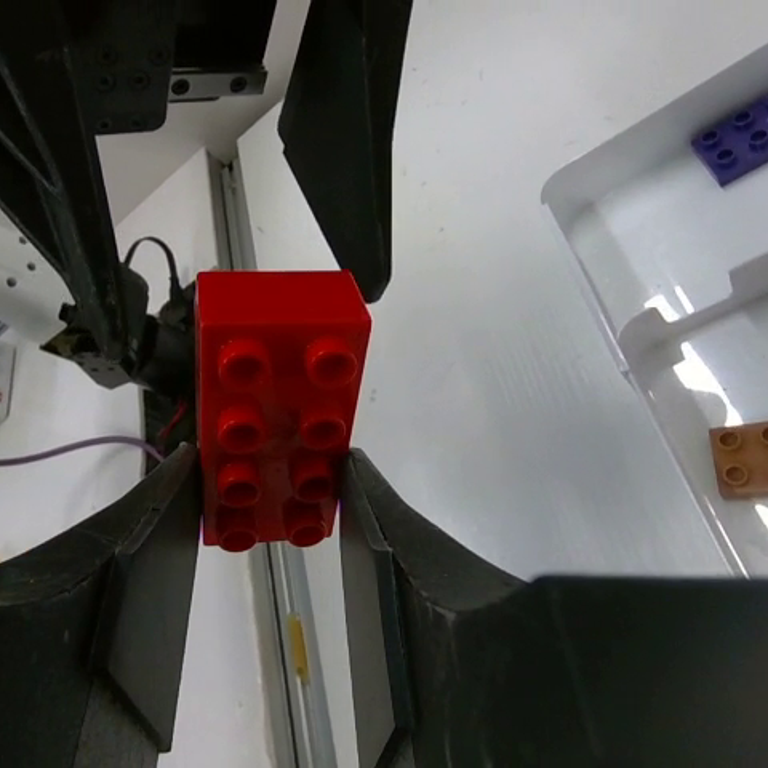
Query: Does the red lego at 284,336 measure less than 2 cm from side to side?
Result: no
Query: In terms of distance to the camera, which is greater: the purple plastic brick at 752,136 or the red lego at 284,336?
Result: the purple plastic brick
